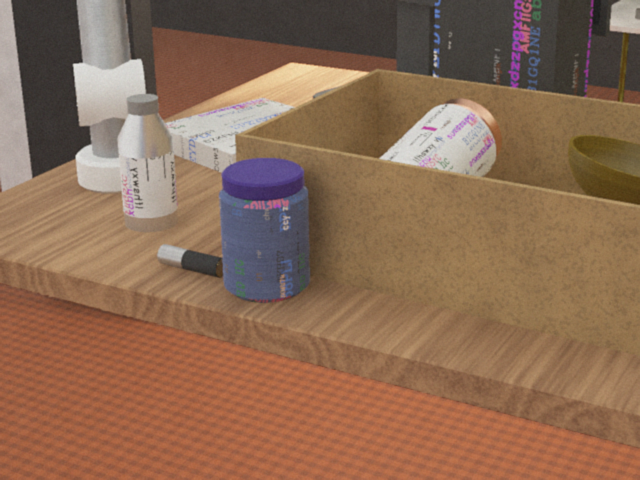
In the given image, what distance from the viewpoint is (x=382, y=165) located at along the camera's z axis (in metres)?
0.96

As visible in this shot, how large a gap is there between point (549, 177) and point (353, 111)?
0.688ft

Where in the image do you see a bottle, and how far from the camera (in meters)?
(147, 167), 1.115 meters

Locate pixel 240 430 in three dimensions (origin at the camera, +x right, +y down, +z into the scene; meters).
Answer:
(-0.146, 0.350, 2.138)

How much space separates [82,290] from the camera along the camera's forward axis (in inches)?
41.44

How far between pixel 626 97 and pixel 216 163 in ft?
10.08

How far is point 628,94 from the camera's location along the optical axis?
162.74 inches

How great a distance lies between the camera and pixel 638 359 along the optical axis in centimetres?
89.0

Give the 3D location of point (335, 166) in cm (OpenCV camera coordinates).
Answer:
(1.3, -6.2, 98.5)

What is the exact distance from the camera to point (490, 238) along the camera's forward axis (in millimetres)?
929

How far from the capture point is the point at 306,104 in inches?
43.92

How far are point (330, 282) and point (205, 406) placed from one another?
49.01 inches

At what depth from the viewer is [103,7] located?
1216 millimetres

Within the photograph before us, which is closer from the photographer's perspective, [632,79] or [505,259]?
[505,259]

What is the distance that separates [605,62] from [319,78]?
2.76m

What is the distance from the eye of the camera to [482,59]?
1.25m

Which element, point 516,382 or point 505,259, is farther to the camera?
point 505,259

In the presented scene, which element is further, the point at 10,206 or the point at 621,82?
the point at 621,82
